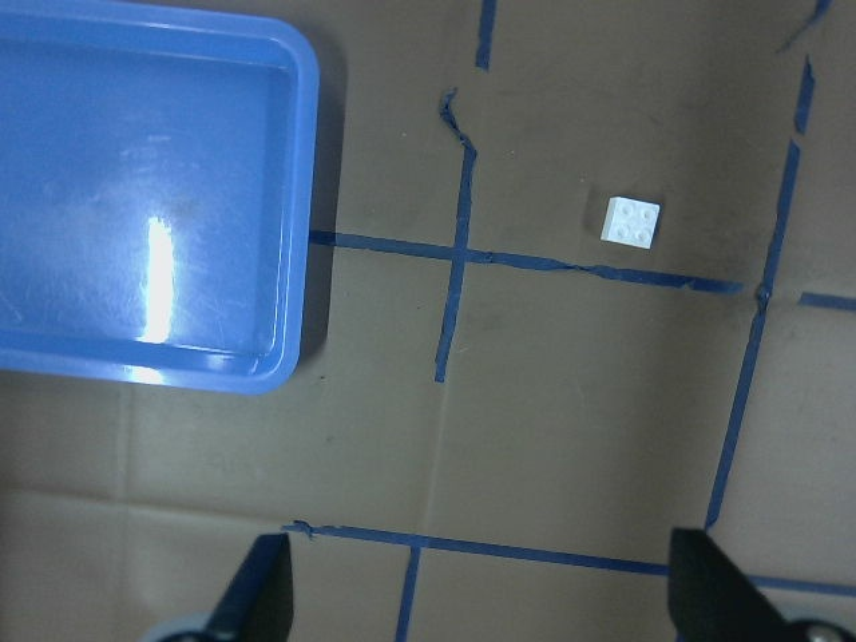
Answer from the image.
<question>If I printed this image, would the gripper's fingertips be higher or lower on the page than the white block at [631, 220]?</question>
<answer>In the image, the gripper's fingertips appear lower than the white block at [631, 220].</answer>
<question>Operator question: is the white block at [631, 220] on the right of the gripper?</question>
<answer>yes</answer>
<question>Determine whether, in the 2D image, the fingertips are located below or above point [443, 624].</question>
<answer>The fingertips appear above point [443, 624] in the 2D image.</answer>
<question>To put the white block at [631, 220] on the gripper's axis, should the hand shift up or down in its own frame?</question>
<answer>It's up.</answer>
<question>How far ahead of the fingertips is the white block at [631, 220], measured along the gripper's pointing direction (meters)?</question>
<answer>Around 0.296 meters to go.</answer>
